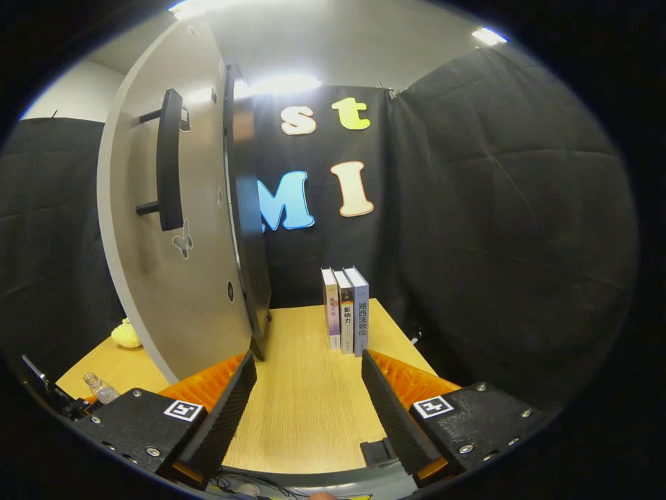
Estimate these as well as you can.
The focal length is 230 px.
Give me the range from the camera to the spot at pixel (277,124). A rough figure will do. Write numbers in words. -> Thirty-six inches.
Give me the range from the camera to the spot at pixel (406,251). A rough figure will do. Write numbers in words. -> Thirty-nine inches.
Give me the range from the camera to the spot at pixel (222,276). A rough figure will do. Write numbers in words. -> Fourteen inches.
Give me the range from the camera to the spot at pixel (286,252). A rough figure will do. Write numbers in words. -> Thirty-eight inches.
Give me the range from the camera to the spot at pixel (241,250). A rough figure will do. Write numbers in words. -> Eighteen inches.
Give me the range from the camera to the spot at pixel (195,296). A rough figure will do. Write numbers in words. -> Nine inches.
